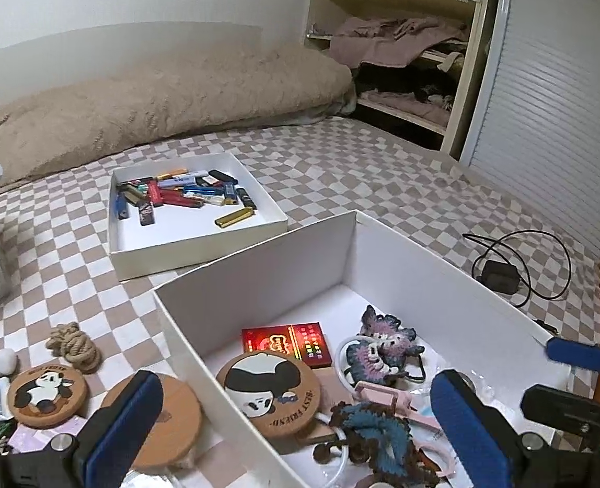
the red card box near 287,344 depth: 32.3 cm
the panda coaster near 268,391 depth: 26.0 cm
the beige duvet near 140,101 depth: 74.9 cm
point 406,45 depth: 99.0 cm
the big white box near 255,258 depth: 31.3 cm
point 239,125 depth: 95.9 cm
